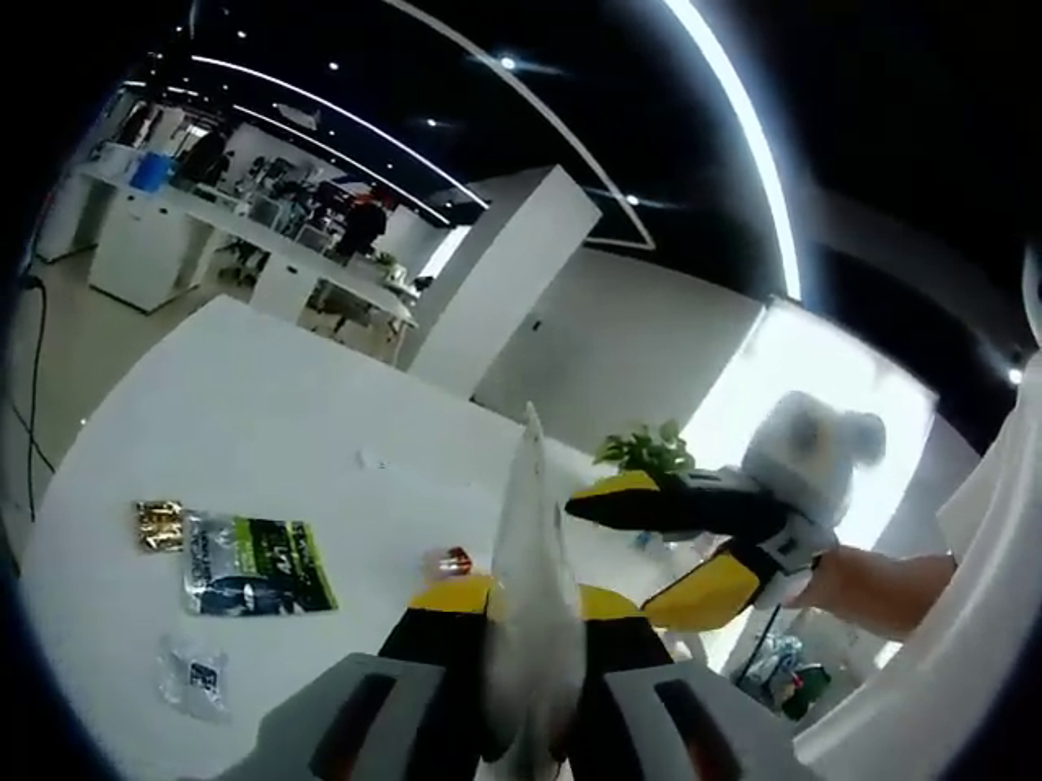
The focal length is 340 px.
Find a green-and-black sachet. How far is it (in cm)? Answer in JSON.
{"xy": [258, 565], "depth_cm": 23.7}
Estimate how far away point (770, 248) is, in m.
1.819
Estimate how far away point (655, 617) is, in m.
0.102
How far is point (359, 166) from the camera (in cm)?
403.2
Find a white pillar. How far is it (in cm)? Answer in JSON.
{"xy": [497, 277], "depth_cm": 268.3}
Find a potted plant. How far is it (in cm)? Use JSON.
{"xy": [639, 449], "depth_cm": 108.3}
